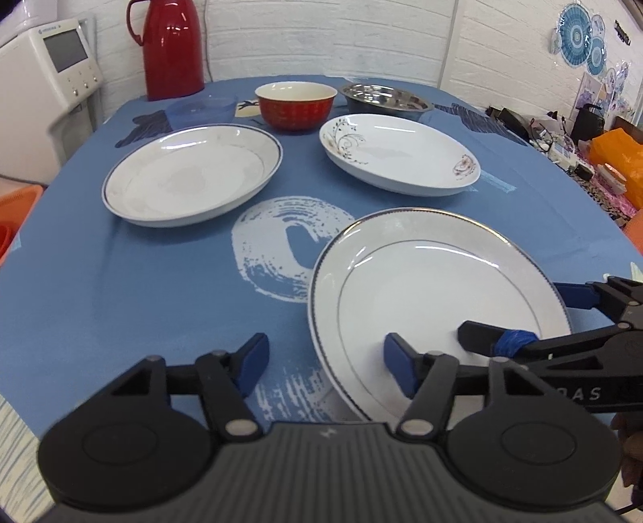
Input: What distance separates pixel 499,302 from the camera? Answer in m. Just the number.
Output: 0.191
Input: What distance separates pixel 244,176 from the camera? Answer in m. Just the number.
Output: 0.265
Input: What distance separates pixel 393,351 from the camera? Answer in m. Just the number.
Output: 0.131
Input: What distance separates pixel 330,301 from the camera? Answer in m. Just the number.
Output: 0.169
Input: What distance separates pixel 178,95 from the camera? Answer in m. Just the number.
Output: 0.499
